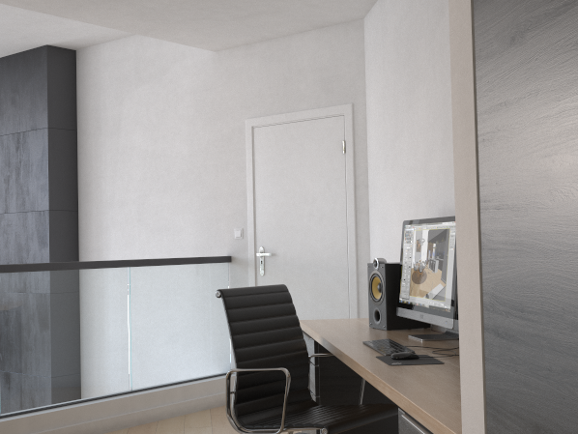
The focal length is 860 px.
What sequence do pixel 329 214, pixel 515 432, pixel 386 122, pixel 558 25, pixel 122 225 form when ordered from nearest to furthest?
pixel 558 25, pixel 515 432, pixel 386 122, pixel 329 214, pixel 122 225

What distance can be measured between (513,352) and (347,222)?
14.2ft

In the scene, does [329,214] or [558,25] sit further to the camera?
[329,214]

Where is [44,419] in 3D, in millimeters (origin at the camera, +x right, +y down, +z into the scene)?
(-1467, 1220, 5125)

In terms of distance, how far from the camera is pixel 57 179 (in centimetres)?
760

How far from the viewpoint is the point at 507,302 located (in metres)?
1.61

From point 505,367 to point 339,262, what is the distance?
4310 millimetres

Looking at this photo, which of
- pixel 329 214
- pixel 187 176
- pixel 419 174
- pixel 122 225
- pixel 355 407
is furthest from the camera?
pixel 122 225

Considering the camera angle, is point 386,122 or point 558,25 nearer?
point 558,25

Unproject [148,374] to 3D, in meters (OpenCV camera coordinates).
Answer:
(-0.97, 1.09, 5.90)

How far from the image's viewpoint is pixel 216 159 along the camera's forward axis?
668 cm

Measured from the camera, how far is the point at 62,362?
5.35 m

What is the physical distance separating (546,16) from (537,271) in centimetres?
42

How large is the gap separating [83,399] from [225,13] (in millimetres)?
2663

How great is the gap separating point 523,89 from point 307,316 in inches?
185

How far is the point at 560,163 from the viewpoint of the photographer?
1367 millimetres

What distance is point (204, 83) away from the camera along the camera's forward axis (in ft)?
22.2

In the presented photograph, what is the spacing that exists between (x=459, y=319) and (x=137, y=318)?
13.9 feet

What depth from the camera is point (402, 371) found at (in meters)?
2.88

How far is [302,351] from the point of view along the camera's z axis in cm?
400

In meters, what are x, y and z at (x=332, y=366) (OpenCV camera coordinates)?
(0.21, 0.74, 4.26)

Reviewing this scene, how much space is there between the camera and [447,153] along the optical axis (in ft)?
13.1

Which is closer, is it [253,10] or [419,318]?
[419,318]
